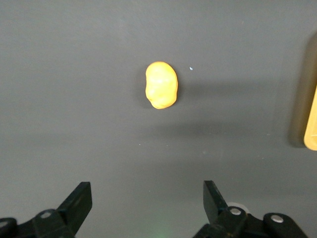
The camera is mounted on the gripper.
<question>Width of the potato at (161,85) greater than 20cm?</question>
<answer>Nope</answer>
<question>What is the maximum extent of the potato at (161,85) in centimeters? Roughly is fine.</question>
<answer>9cm</answer>
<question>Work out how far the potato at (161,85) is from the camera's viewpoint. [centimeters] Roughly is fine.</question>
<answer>37cm</answer>
